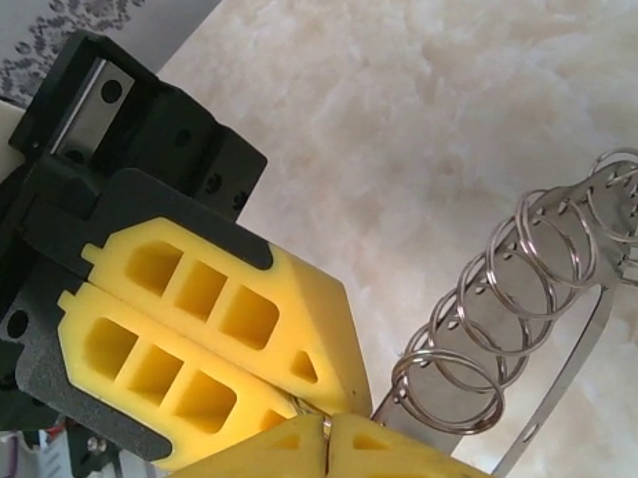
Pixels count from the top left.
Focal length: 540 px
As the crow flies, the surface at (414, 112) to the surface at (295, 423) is 290 millimetres.
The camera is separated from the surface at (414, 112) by 346 millimetres.
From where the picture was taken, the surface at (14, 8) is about 548 millimetres away.
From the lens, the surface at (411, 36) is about 374 millimetres away.
